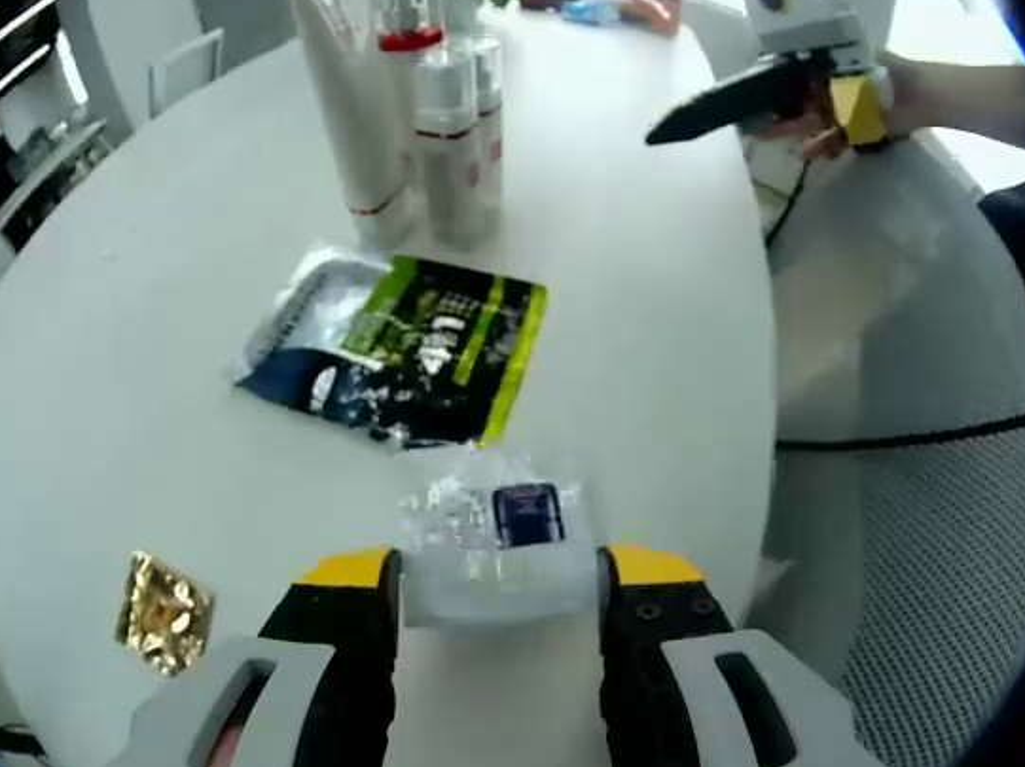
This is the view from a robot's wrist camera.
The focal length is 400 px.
| farther target (the tall white tube, the dark blue label) | The tall white tube. |
| object width the dark blue label | 22 millimetres. |
| range the red-capped bottle located at column 410, row 33 to the dark blue label located at column 504, row 536 | 258 millimetres. |
